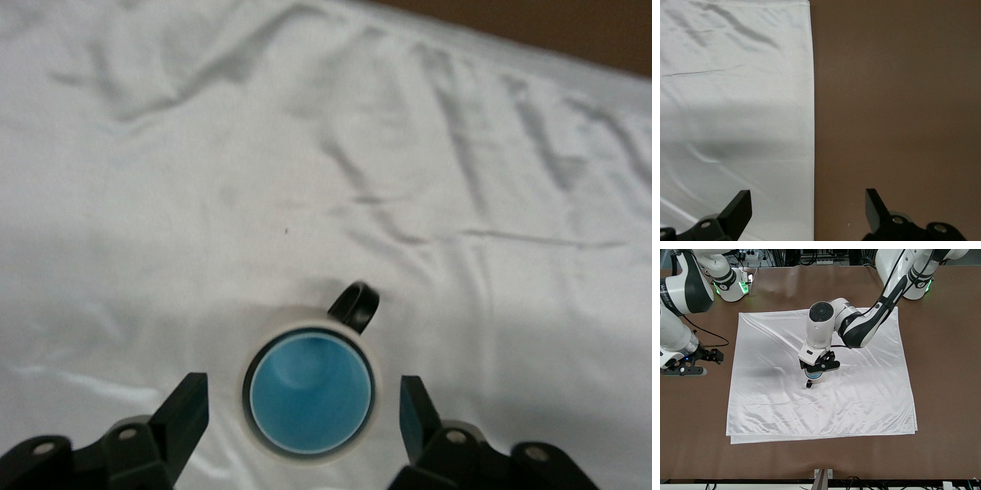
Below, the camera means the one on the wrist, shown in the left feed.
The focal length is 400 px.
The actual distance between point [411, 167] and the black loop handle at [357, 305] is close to 0.14 meters.
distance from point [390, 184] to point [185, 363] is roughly 0.23 meters
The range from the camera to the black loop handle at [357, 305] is 0.28 meters.
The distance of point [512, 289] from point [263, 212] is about 0.23 meters.
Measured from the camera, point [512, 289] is 0.36 meters away.
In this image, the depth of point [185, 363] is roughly 0.32 meters.
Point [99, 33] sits 0.31 meters from the camera.
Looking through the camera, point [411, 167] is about 0.34 meters away.
